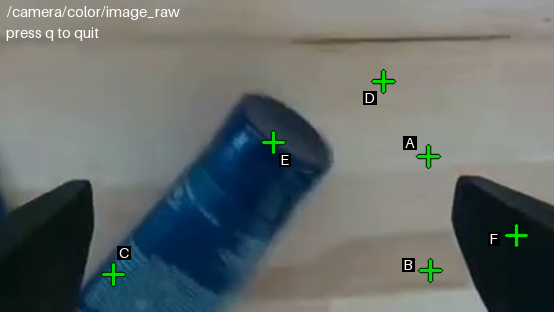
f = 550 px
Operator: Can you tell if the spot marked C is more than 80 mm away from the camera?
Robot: Yes
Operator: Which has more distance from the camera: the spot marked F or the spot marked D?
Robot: spot marked D
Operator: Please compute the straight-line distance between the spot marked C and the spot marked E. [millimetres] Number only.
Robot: 61
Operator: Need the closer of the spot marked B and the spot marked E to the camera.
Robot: spot marked E
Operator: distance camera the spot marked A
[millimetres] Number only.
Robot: 165
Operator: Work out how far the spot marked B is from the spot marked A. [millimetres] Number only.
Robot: 40
